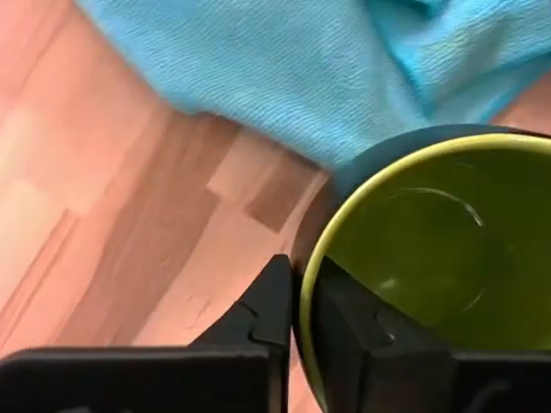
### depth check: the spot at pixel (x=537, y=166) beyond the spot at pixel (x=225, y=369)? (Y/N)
Y

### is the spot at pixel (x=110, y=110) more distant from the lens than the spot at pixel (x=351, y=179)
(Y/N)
Y

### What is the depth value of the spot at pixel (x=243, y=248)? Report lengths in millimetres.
Approx. 188 millimeters

